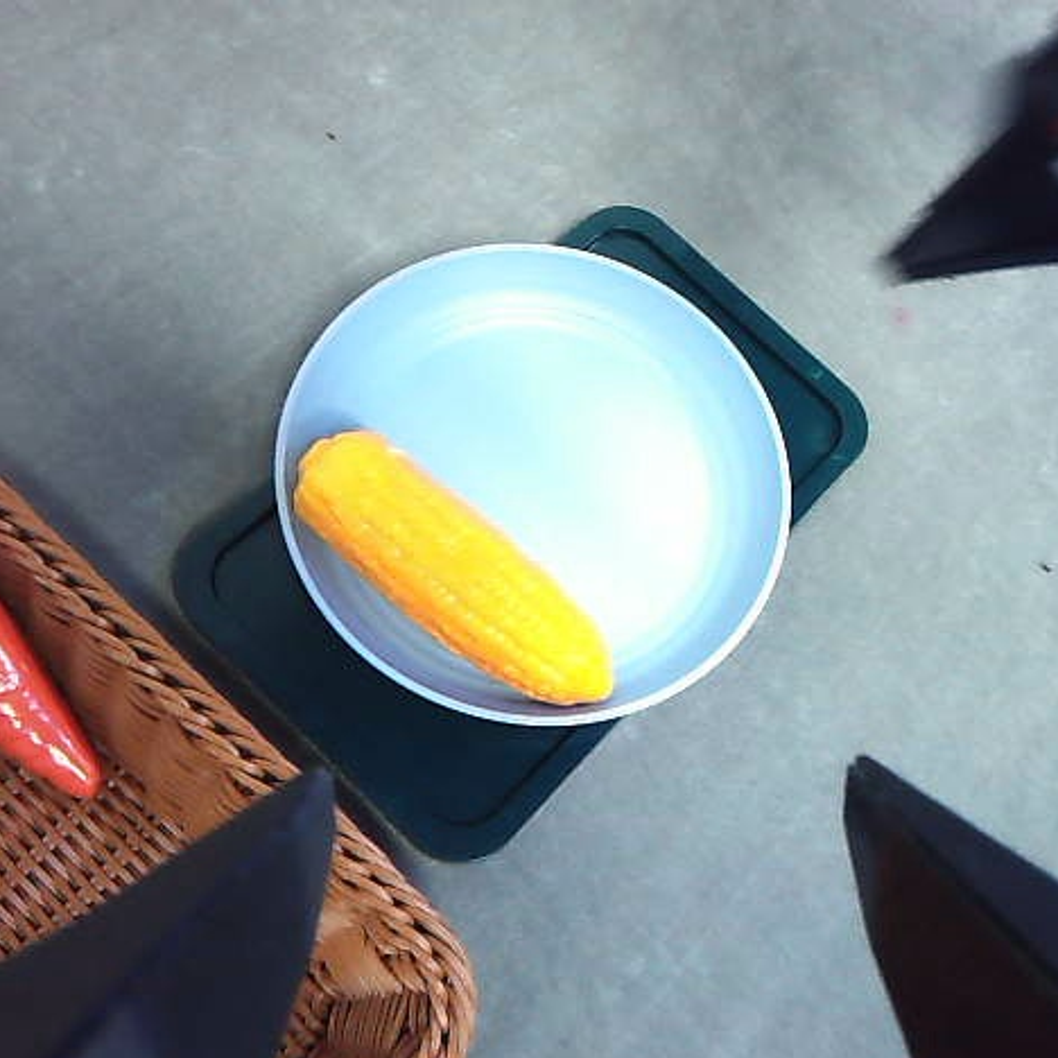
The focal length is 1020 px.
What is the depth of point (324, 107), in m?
0.471
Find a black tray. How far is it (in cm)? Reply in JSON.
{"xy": [457, 781], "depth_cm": 37.9}
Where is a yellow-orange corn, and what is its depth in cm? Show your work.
Location: (444, 564)
Endpoints: (309, 449), (599, 697)
Size in pixels = √((599 - 309)² + (697 - 449)²) = 382 px
Real size ≈ 14.0 cm
Distance = focal length · real size / size in pixels = 1020 · 14.0 / 382 = 37.4 cm
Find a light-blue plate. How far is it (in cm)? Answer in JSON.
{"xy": [559, 385], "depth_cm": 44.2}
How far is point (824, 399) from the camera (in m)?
0.460
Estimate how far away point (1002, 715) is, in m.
0.430
